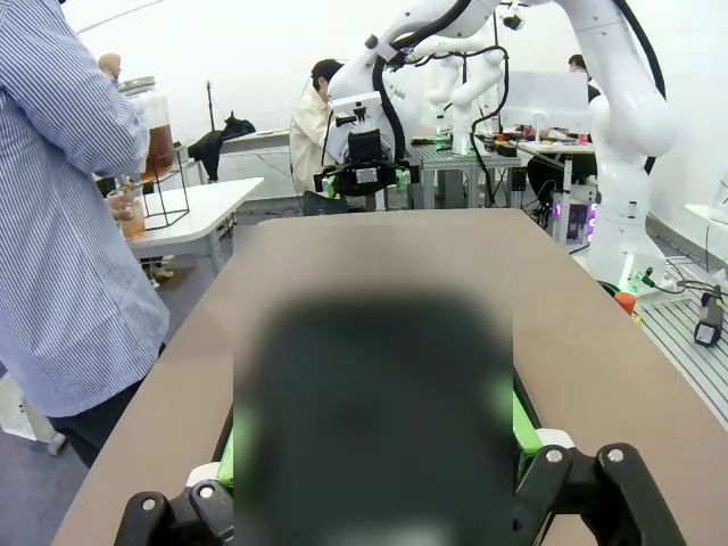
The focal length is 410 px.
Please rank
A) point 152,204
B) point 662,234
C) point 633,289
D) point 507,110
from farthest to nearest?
point 662,234 → point 507,110 → point 152,204 → point 633,289

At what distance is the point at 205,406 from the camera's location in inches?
14.81

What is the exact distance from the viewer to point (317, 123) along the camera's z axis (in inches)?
81.62

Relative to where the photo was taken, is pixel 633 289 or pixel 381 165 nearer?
pixel 381 165

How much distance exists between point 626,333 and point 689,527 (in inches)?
10.77

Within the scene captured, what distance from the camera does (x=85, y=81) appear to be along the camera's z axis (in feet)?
1.102

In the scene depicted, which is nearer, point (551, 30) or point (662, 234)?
point (662, 234)

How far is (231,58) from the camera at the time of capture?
361.7 cm

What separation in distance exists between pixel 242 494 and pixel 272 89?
4.455 meters

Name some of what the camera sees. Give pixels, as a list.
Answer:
- jar (155, 126)

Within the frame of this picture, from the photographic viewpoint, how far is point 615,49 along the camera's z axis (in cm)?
52.4

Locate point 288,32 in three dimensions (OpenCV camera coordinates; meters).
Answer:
(-0.869, -2.679, 3.525)

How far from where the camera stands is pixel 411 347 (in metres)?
0.094

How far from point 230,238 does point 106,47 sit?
9.834ft

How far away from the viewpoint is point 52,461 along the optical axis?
120.8 centimetres

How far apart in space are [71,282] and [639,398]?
650 mm

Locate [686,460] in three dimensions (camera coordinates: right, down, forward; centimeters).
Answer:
(28.0, 14.8, 26.9)

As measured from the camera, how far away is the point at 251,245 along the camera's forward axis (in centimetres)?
76.5
